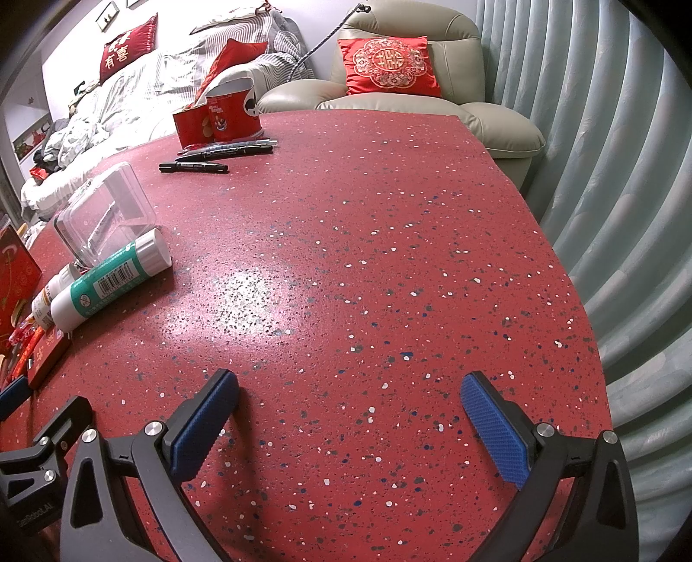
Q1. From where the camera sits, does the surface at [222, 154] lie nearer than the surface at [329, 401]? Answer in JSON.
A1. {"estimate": false}

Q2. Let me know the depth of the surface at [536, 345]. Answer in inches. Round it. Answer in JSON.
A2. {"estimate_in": 5}

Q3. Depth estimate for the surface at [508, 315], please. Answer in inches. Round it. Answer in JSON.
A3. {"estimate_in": 5}

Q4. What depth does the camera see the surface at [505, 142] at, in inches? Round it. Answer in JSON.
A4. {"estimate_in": 24}

